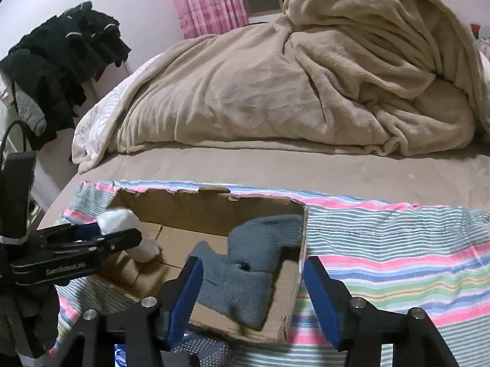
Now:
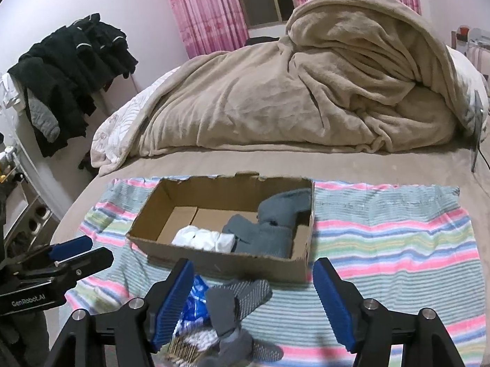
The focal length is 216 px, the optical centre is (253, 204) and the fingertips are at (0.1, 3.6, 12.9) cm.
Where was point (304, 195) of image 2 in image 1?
[291, 224]
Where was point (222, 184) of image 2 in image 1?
[185, 200]
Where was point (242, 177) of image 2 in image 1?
[208, 193]
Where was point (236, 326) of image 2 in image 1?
out of view
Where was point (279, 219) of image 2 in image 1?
[253, 261]
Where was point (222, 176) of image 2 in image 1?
[183, 191]
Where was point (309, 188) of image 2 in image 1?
[299, 214]
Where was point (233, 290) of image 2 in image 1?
[192, 348]
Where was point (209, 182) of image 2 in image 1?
[170, 197]
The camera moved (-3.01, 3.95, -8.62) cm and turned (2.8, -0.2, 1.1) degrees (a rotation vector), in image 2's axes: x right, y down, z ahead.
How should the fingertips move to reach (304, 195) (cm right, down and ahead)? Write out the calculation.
Match in image 1: (291, 224)
Lens distortion: small
Without the rotation = (291, 224) rotated by (-2.8, 0.2, -1.1) degrees = (292, 234)
Shift in y = 234 - 195 = 39 px
Pixels from centre = 234 - 204 = 30 px
Depth = (focal length * move down - pixels from centre * move ahead) / shift = (216 * 3.95 - 30 * (-8.62)) / 39 = (853.2 - (-258.6)) / 39 = 1111.8 / 39 = 28.5 cm
Right of the camera: about 6.9 cm
Down from the camera: about -1.1 cm
From the fingertips = (right, down, depth) - fingertips = (6.9, -1.1, 28.5) - (0.1, 3.6, 12.9) = (6.8, -4.7, 15.6) cm
Would closing now pinch that exact spot? no
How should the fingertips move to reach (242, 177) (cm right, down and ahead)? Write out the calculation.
Match in image 1: (208, 193)
Lens distortion: small
Without the rotation = (208, 193) rotated by (-2.8, 0.2, -1.1) degrees = (209, 204)
Shift in x = 209 - 242 = -33 px
Pixels from centre = 209 - 253 = -44 px
Depth = (focal length * move right - pixels from centre * move ahead) / shift = (216 * (-3.01) - (-44) * (-8.62)) / (-33) = (-650.16 - 379.28) / (-33) = -1029.44 / (-33) = 31.2 cm
Right of the camera = (x - centre x) * depth / focal length = (242 - 253) * 31.2 / 216 = -1.6 cm
Down from the camera = (y - centre y) * depth / focal length = (177 - 204) * 31.2 / 216 = -3.9 cm
From the fingertips = (right, down, depth) - fingertips = (-1.6, -3.9, 31.2) - (0.1, 3.6, 12.9) = (-1.7, -7.5, 18.3) cm
Would closing now pinch that exact spot? no
